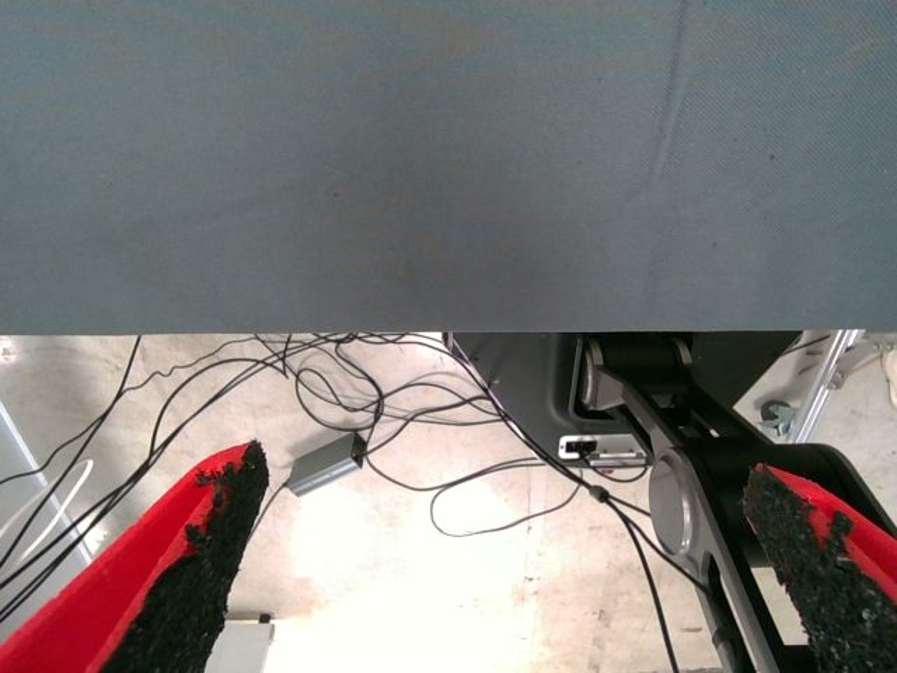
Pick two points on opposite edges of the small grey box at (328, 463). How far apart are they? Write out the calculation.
True size ≈ 23.5 cm
Edges: (287, 483), (364, 446)
Size in the image = √((364 - 287)² + (483 - 446)²) = 85 px
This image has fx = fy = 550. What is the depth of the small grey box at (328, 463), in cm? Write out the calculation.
Distance = focal length × true size / size in the image = 550 × 23.5 / 85 = 152.1 cm
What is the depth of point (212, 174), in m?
0.213
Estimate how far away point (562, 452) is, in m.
1.062
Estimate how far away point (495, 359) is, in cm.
95.2
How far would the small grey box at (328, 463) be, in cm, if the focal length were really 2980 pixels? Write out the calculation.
Distance = focal length × true size / size in the image = 2980 × 23.5 / 85 = 823.9 cm
